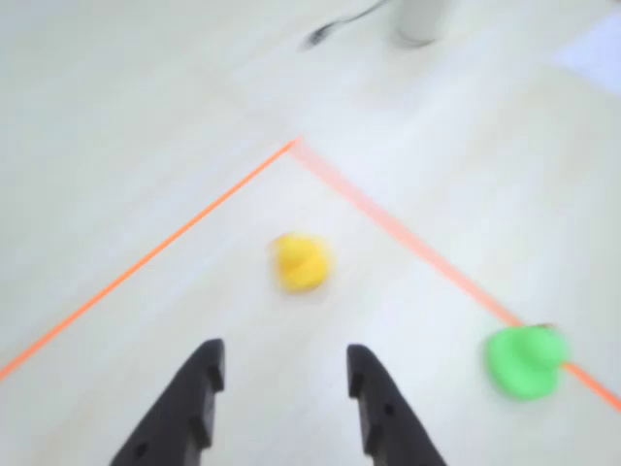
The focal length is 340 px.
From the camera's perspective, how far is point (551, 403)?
27.2cm

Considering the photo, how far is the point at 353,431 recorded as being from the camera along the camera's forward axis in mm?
269

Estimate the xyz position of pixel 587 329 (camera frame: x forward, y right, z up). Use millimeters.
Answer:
(303, 276, -68)

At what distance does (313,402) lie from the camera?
0.284 metres

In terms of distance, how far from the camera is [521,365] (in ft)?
0.902

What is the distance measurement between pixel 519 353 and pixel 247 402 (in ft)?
0.752

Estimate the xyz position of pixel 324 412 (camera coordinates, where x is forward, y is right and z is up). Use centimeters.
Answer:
(27.9, 3.4, -13.0)

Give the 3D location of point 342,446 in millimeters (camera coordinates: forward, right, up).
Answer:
(263, 46, -149)

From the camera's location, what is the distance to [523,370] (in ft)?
0.895

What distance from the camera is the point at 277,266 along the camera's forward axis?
341mm

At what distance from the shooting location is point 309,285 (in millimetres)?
328

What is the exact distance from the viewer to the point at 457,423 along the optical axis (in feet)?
0.877

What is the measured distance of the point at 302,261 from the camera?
0.326 metres
